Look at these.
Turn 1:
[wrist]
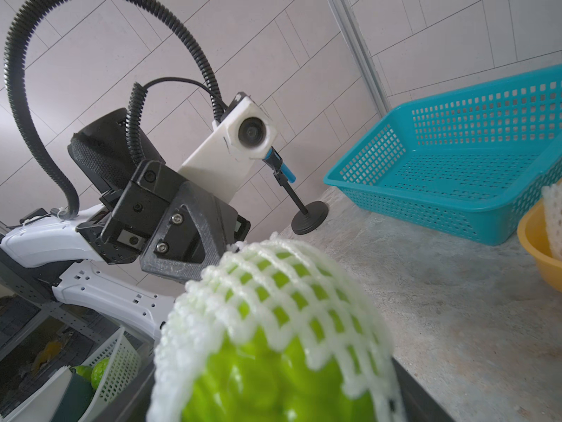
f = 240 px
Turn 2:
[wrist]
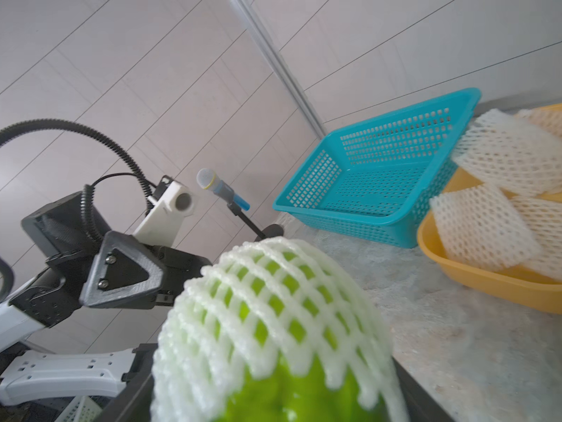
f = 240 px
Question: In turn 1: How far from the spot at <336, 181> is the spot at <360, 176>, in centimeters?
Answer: From the spot at <360, 176> to the spot at <336, 181> it is 9.7 cm.

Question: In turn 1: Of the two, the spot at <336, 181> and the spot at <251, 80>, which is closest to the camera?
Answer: The spot at <336, 181> and the spot at <251, 80> differ in depth, and the closer of them is the spot at <336, 181>.

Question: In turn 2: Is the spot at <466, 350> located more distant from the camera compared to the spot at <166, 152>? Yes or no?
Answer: no

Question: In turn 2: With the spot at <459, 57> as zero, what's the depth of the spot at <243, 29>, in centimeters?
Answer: From the camera, the spot at <243, 29> is more distant than the spot at <459, 57> by 27.2 cm.

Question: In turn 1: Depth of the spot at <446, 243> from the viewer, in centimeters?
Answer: The z-distance from the camera to the spot at <446, 243> is 37.4 cm.

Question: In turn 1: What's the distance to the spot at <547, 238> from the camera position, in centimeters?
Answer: The distance between the lens and the spot at <547, 238> is 26.5 cm.

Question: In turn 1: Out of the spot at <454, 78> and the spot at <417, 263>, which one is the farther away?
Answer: Of the spot at <454, 78> and the spot at <417, 263>, the one sitting further away is the spot at <454, 78>.

